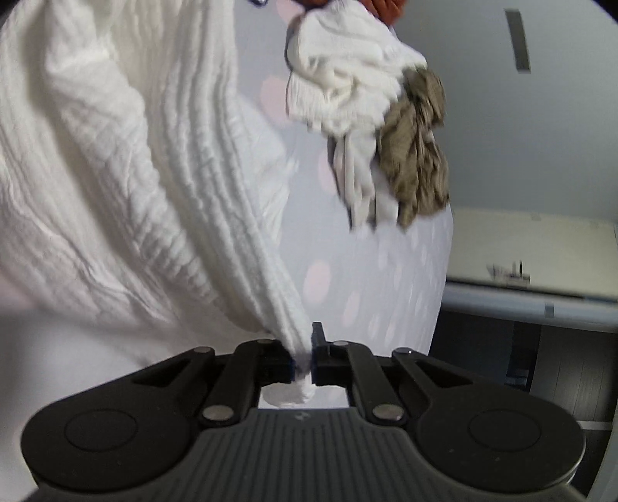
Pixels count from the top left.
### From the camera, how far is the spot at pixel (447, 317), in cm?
Around 212.8 cm.

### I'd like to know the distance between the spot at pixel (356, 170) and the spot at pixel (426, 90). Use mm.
About 222 mm apart.

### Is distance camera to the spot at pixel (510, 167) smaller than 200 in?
Yes

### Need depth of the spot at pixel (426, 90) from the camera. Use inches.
17.4 in, roughly.

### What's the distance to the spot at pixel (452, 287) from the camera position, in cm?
Depth: 215.6 cm.

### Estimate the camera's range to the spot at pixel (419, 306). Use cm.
It's 100.5 cm away.

